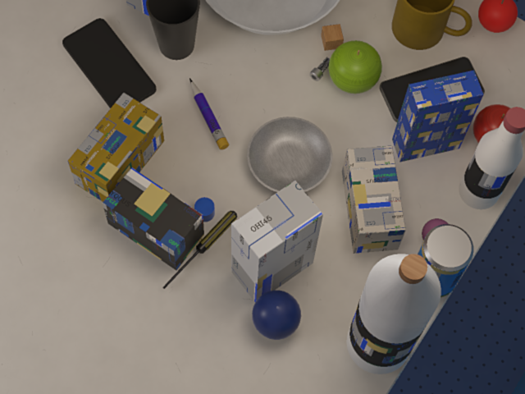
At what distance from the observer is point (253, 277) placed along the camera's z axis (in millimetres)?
1410

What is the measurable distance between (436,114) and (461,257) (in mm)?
202

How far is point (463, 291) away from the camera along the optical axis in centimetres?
249.3

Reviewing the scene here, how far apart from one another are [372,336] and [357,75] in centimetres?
42.6

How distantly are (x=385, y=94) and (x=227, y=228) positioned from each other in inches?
12.65

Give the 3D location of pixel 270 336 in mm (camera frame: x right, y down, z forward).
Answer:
(10, 185, 1432)

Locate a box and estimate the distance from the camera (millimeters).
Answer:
(436,115), 1462 millimeters

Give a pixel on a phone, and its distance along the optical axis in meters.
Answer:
(108, 63), 1.626 meters

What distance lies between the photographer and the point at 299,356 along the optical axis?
4.799ft

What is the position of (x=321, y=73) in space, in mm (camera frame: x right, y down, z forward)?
(88, -186, 1620)

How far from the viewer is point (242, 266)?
142.8 cm

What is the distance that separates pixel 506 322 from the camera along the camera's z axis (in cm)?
246.6

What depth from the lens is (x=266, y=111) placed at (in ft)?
5.282

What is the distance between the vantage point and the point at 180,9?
1.613 meters

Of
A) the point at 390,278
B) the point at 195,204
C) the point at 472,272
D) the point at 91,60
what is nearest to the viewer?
the point at 390,278

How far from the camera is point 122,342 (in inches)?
57.63

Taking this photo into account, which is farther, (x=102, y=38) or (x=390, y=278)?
(x=102, y=38)

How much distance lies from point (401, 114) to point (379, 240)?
7.18 inches

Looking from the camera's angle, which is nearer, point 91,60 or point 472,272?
point 91,60
